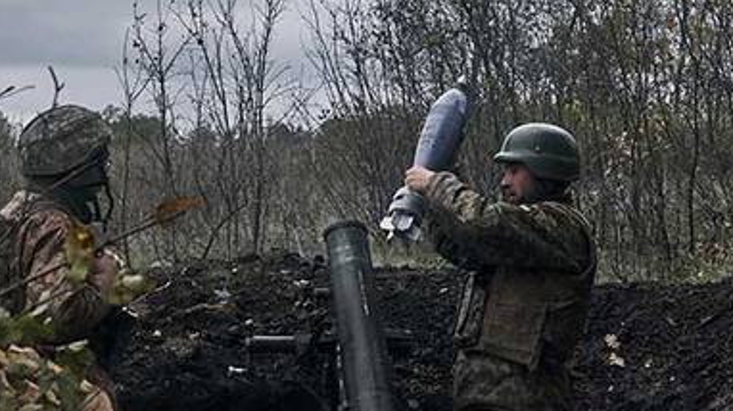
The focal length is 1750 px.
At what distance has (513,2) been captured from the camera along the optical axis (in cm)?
1560

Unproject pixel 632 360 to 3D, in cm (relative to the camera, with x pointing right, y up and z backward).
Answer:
(154, -90, -1022)

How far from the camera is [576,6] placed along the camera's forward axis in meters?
15.9

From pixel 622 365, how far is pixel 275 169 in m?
8.66

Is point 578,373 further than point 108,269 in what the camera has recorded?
Yes

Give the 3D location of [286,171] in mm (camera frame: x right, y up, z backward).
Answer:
(-872, 367, -19135)

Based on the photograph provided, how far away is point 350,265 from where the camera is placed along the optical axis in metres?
7.51

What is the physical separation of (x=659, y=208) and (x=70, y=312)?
1017 centimetres

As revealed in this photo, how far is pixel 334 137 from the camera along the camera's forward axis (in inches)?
694

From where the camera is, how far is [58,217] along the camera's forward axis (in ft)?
18.6

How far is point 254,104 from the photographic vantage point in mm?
17976

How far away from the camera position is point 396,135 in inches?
665

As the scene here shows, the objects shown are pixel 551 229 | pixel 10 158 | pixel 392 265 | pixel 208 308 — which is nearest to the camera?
pixel 551 229

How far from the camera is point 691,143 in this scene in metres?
15.9

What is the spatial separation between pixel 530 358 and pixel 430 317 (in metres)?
4.43

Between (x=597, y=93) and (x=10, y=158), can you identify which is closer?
(x=597, y=93)

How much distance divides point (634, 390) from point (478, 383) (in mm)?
2923

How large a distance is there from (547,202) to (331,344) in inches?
53.1

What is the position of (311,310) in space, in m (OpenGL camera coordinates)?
(-0.35, -0.67, -11.24)

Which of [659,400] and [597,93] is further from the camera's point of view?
[597,93]

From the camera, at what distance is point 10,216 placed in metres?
5.84

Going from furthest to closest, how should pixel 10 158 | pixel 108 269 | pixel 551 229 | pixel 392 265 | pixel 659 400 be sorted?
pixel 10 158 → pixel 392 265 → pixel 659 400 → pixel 551 229 → pixel 108 269

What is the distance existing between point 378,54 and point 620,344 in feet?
22.3
